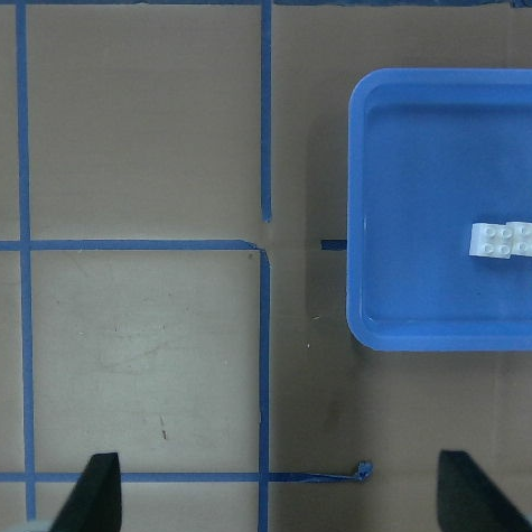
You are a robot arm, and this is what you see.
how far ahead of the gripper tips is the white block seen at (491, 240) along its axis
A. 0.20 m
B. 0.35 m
B
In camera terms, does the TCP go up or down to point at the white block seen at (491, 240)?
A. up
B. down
A
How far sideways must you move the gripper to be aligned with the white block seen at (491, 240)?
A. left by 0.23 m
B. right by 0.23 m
B
